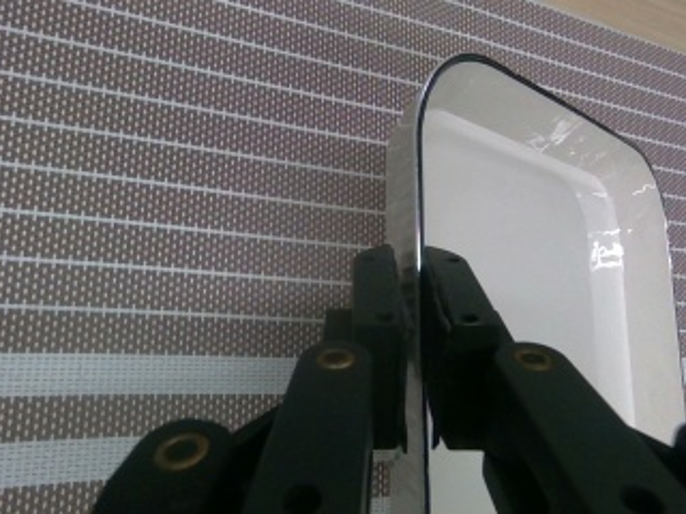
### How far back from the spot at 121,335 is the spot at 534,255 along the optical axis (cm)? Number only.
5.1

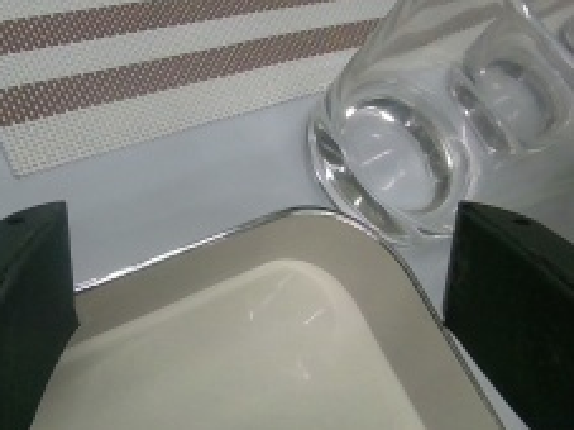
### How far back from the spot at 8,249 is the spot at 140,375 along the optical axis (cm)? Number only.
5.6

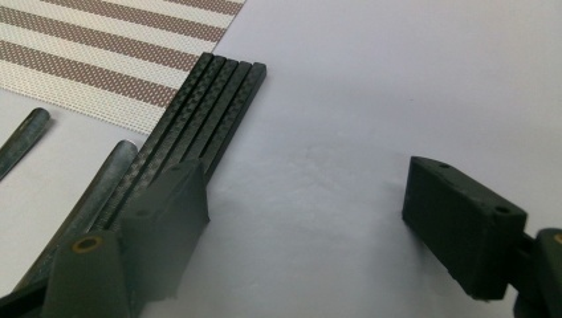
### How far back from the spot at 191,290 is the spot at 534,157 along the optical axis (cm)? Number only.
2.3

